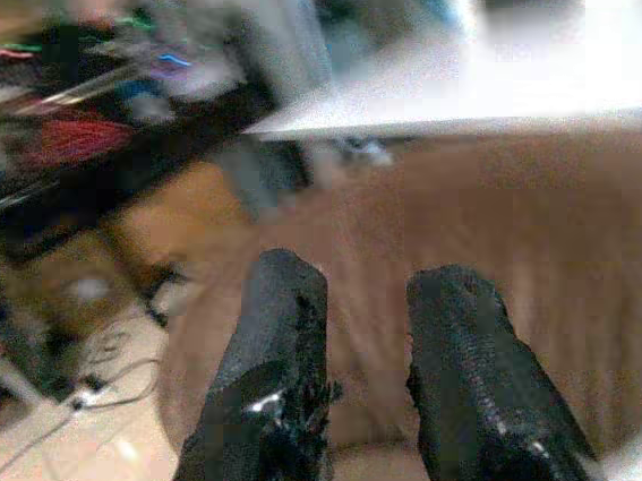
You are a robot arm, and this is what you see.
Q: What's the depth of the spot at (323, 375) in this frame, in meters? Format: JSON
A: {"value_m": 0.072}
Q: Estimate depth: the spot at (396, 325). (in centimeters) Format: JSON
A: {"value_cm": 51.6}
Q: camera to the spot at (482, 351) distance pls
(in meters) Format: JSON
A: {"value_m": 0.066}
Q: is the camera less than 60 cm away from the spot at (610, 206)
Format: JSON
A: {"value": true}
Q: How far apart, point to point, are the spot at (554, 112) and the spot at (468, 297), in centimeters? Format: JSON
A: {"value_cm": 52.8}
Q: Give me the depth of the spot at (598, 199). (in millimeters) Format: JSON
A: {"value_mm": 386}
